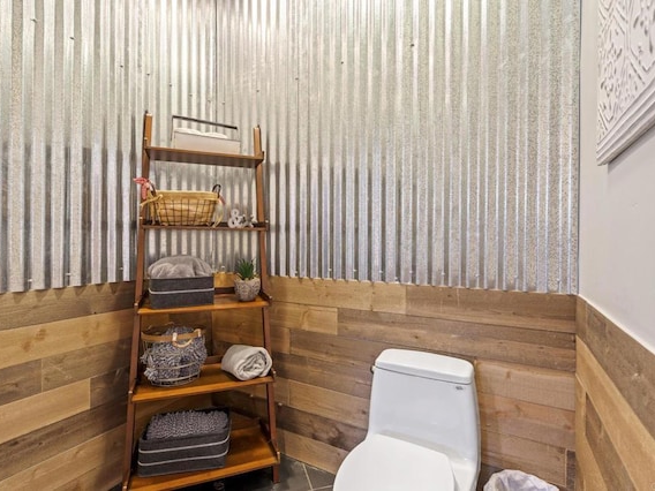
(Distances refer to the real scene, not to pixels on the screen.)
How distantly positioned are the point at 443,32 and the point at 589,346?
1.44 metres

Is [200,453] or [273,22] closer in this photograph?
[200,453]

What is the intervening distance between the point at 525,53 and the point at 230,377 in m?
2.04

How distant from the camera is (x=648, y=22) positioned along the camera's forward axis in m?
0.72

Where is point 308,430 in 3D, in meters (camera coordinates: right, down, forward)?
(-0.11, 1.06, 2.05)

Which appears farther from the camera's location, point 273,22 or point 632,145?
point 273,22

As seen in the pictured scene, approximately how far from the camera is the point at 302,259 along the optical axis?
207cm

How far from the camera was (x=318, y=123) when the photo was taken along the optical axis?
79.4 inches

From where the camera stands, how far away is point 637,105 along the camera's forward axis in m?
0.78

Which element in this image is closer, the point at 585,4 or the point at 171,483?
the point at 585,4

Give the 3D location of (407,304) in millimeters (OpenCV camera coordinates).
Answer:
(395, 294, 1786)

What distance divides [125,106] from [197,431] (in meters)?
1.71

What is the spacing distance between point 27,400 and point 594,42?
2.57m

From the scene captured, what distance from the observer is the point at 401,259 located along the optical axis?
1.80 m

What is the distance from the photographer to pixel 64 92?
1.58 m

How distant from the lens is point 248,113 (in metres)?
2.23

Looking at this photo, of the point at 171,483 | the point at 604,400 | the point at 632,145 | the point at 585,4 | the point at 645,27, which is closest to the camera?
the point at 645,27

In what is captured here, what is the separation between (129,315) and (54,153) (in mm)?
868

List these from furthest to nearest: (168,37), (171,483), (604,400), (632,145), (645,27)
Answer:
(168,37) > (171,483) > (604,400) > (632,145) > (645,27)

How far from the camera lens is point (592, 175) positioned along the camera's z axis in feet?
4.16

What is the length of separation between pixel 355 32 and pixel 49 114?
1.52m

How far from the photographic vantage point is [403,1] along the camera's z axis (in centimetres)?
176

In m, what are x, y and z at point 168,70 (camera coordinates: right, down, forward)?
(-0.92, -1.01, 2.05)
